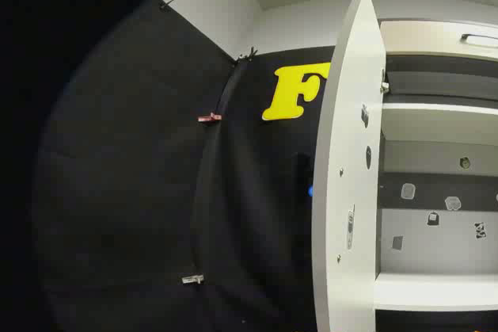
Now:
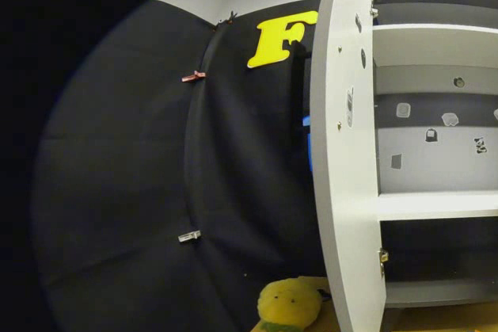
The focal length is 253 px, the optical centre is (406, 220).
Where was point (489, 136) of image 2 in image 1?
[490, 221]
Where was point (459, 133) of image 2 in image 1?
[460, 217]
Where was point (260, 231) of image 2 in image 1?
[261, 285]
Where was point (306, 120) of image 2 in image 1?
[314, 186]
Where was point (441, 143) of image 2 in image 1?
[442, 227]
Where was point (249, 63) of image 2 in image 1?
[263, 115]
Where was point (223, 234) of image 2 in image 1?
[225, 281]
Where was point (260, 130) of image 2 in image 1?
[269, 188]
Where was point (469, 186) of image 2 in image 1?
[466, 266]
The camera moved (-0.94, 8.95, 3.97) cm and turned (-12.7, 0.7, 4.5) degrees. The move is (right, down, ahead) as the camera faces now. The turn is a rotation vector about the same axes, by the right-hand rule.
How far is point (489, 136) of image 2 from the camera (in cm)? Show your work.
In image 1: (490, 221)
Lens distortion: too large to triangulate
Depth ≈ 68.6 cm
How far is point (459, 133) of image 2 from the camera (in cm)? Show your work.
In image 1: (460, 217)
Lens distortion: too large to triangulate
Depth ≈ 68.6 cm
